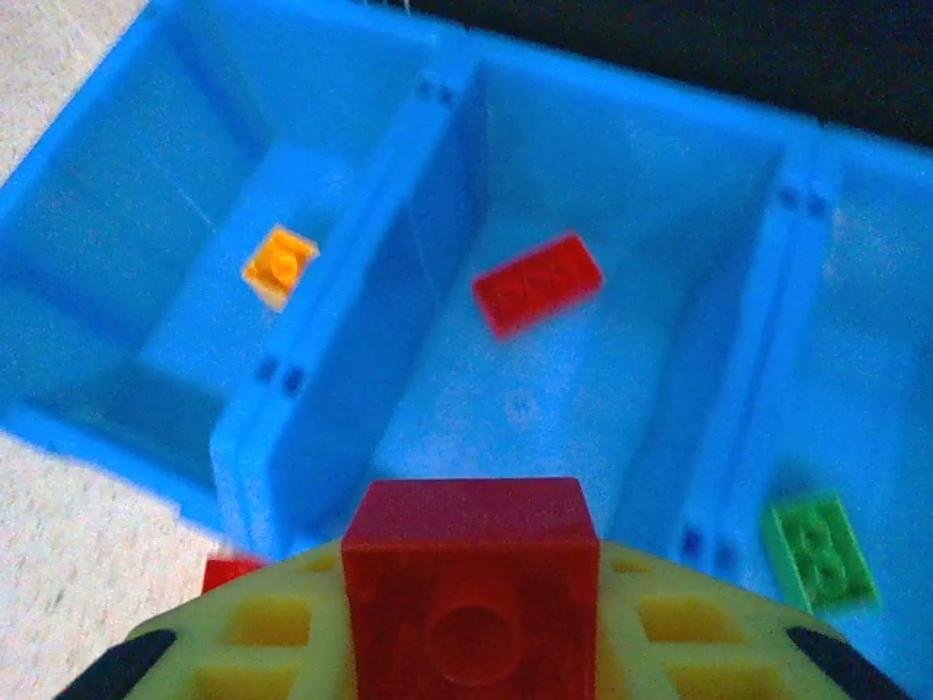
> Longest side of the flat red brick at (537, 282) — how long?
0.067 m
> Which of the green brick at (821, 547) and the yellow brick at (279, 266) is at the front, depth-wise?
the green brick
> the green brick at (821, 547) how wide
0.038 m
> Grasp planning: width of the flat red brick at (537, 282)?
0.036 m
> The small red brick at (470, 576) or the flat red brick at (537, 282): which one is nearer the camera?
the small red brick
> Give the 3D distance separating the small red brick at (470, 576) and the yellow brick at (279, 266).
0.261 m
